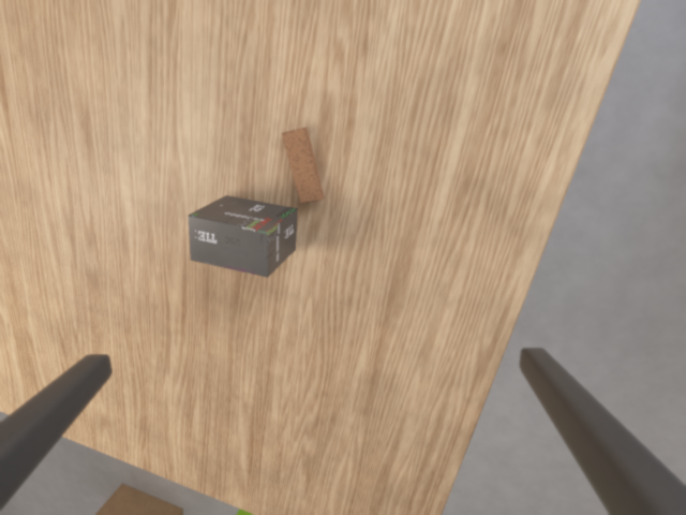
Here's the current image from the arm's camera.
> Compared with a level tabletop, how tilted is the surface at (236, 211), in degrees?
90
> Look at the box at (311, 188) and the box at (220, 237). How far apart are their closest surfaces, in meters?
0.010
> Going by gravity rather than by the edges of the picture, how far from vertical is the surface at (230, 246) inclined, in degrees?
90
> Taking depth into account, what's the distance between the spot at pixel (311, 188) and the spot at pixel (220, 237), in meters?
0.095
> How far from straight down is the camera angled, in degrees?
28
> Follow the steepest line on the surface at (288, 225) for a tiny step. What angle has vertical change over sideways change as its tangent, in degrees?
90
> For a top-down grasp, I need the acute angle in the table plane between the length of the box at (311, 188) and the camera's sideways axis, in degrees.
76
